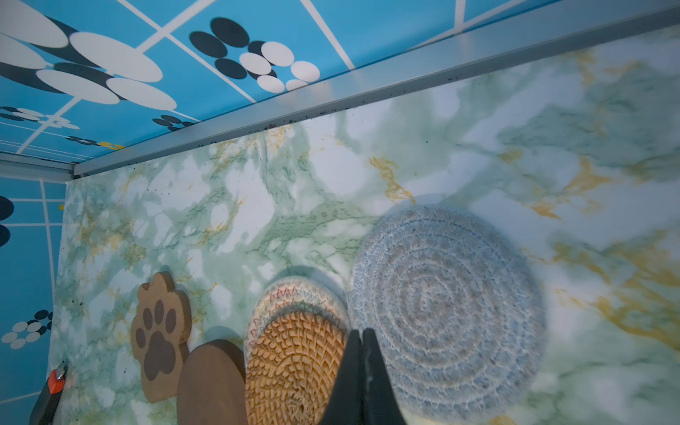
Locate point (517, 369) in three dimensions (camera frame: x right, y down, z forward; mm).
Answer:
(77, 75, 116)

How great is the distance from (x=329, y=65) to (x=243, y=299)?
0.20 meters

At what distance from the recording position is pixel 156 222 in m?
0.29

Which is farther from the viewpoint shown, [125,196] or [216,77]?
[125,196]

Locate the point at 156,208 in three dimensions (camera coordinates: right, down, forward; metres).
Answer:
(-0.252, 0.002, 0.293)

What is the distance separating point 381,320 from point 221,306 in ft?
0.53

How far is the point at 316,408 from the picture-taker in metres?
0.15

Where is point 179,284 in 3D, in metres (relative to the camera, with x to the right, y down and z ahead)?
(-0.196, 0.079, 0.257)

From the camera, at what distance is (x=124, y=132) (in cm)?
34.6

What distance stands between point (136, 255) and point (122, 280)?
48mm

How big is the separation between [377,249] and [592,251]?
10.4 cm

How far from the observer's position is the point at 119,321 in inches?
12.39

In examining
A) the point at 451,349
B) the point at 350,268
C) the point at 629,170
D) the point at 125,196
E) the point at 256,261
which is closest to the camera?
the point at 629,170

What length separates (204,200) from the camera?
24.6cm

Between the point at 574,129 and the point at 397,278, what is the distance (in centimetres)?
11.4

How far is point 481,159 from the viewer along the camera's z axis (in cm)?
13.0

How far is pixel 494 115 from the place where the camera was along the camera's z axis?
128 millimetres

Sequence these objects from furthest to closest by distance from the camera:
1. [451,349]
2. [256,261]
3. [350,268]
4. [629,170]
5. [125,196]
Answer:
1. [125,196]
2. [256,261]
3. [350,268]
4. [451,349]
5. [629,170]

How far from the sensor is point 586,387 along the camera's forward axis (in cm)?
10.4

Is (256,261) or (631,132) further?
(256,261)

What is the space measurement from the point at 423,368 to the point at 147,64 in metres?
0.31

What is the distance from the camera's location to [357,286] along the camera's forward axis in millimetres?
159

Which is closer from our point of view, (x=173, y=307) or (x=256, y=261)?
(x=256, y=261)
